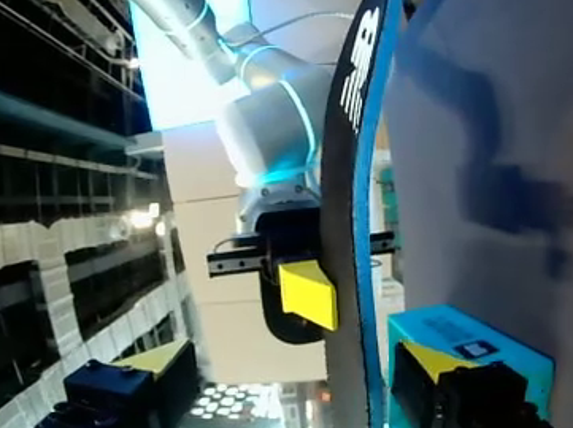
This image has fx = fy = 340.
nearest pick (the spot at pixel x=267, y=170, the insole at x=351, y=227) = insole at x=351, y=227
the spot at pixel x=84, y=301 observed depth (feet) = 19.0
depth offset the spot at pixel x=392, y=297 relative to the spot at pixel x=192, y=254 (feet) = -2.0
